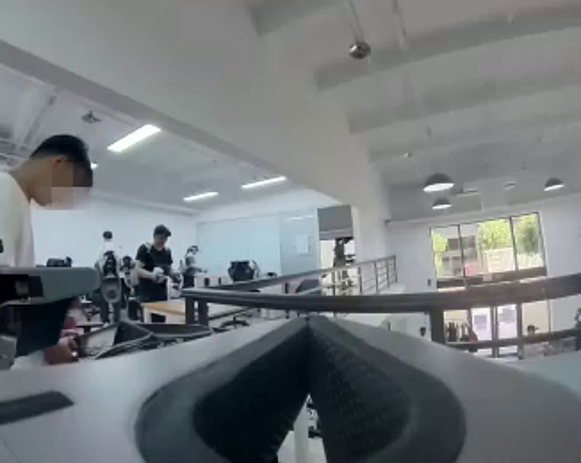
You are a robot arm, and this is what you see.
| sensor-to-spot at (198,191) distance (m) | 6.43 |
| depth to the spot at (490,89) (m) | 3.49 |
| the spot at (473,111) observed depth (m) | 3.97 |
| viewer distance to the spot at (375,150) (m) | 5.73 |
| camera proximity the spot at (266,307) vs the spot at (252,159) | spot at (266,307) |
